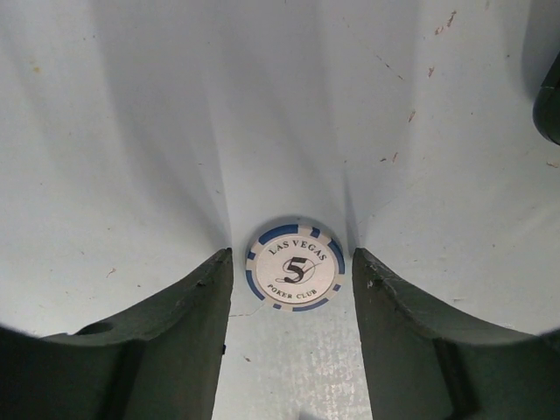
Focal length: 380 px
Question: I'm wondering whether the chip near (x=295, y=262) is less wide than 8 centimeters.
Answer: Yes.

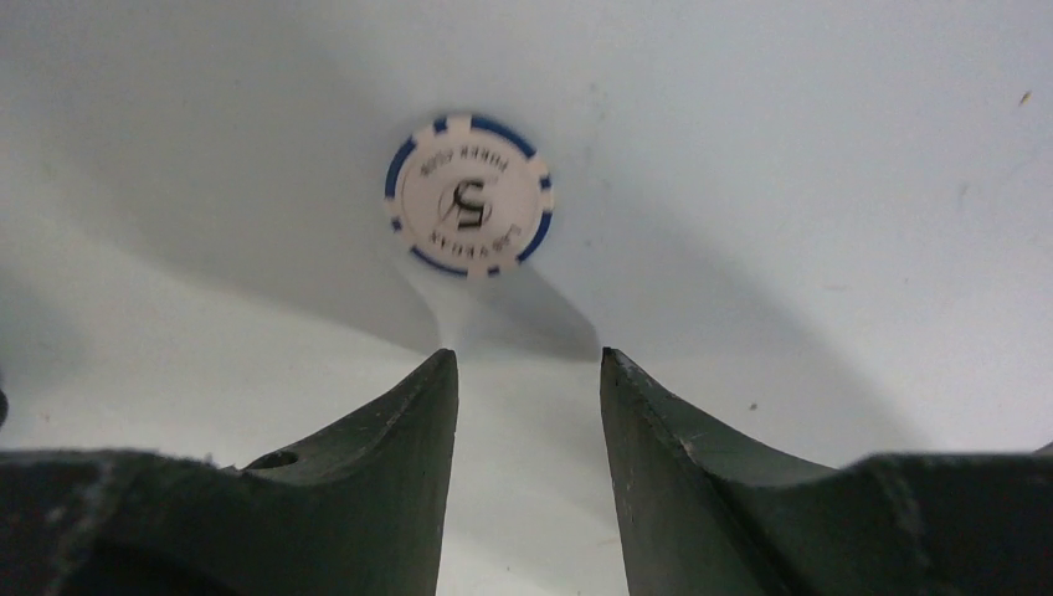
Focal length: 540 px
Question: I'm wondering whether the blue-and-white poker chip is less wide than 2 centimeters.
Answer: No.

